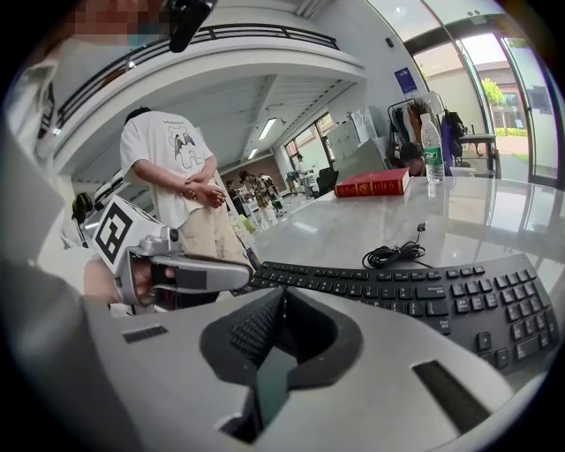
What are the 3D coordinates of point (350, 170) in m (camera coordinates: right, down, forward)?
(1.531, -1.207, 2.817)

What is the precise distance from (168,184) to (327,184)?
279.1 cm

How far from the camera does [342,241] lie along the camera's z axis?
0.274m

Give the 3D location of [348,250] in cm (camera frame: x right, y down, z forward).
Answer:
(12.2, 5.4, 24.1)

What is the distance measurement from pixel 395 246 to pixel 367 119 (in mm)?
3177

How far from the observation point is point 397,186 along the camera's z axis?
33.1 centimetres

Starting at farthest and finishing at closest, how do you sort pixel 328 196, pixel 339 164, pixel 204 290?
pixel 339 164 → pixel 328 196 → pixel 204 290

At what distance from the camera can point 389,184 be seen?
35.0 centimetres

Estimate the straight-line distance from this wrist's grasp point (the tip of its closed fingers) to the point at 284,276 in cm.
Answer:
11.2

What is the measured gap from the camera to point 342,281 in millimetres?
159

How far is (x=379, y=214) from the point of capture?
0.300 meters

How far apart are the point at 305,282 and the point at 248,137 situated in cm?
480.9

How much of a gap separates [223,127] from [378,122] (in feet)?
11.485

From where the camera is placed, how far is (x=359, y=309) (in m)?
0.061

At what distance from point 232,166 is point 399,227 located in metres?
5.737

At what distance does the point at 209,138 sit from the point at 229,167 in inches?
81.48

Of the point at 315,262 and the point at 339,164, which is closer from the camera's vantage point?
the point at 315,262

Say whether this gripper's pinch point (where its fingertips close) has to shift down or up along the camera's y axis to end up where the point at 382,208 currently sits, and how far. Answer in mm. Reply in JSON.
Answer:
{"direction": "up", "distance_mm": 90}

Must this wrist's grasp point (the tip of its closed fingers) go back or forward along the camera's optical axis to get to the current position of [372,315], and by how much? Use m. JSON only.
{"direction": "back", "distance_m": 0.052}

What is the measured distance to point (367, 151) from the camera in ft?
7.268

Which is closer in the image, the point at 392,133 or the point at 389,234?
the point at 389,234

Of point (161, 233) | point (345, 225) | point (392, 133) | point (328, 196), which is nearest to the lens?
point (161, 233)

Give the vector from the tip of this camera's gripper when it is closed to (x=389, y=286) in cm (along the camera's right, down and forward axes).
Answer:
(12.6, 2.0, 1.3)

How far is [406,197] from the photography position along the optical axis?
1.016 ft

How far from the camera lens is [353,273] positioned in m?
0.161

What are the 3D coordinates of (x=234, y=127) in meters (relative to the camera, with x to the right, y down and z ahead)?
(-1.332, -2.486, 2.931)

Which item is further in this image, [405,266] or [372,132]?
[372,132]
